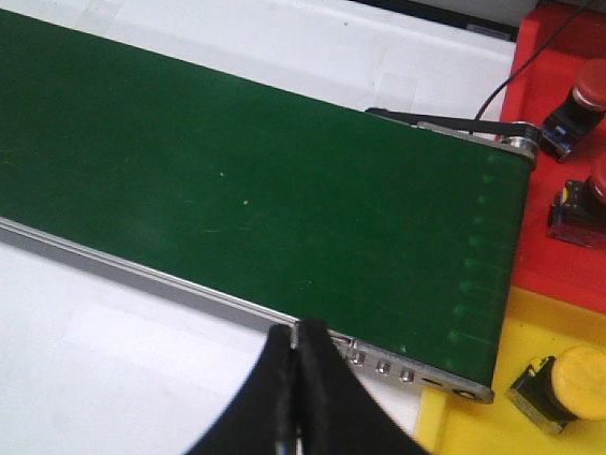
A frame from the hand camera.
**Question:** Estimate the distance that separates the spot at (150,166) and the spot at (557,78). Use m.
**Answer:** 0.341 m

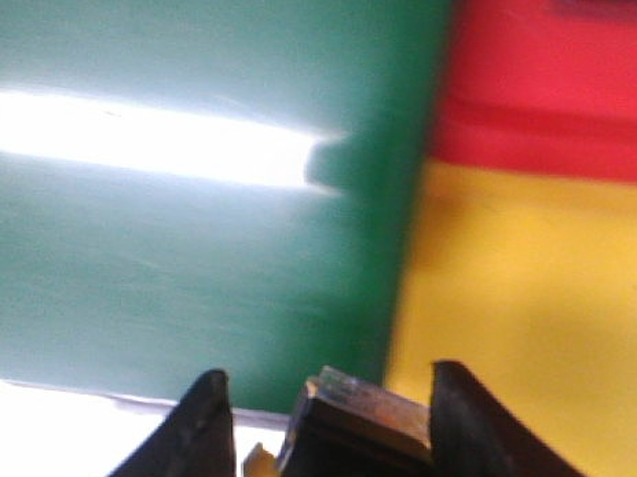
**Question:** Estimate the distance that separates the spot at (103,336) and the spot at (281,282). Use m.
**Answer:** 0.053 m

